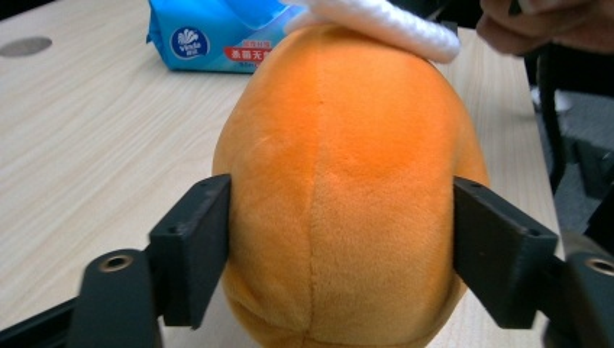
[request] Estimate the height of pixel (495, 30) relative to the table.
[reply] 95mm
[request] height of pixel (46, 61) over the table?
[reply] 0mm
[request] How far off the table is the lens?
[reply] 165mm
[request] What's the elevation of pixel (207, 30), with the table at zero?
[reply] 45mm
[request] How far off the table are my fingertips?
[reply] 77mm
